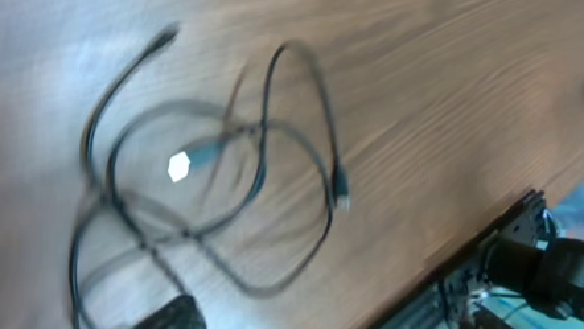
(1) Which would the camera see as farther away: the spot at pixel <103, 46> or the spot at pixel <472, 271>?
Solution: spot at pixel <472, 271>
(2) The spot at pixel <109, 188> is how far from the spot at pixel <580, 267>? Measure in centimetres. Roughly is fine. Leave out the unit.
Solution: 46
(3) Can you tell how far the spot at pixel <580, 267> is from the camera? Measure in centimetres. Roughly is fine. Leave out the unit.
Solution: 42
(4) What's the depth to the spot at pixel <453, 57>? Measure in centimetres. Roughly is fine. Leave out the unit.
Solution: 52
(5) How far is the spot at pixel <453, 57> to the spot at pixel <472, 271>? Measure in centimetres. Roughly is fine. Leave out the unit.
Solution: 28
